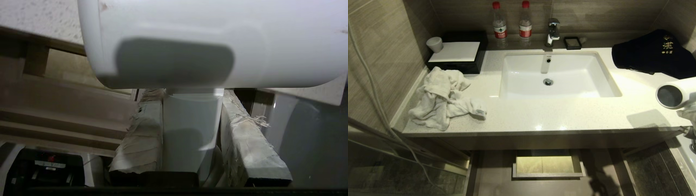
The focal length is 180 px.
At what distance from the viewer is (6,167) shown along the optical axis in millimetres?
683

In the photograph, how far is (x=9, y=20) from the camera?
0.191m

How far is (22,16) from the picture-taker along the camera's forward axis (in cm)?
19.3

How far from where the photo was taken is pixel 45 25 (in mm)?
196
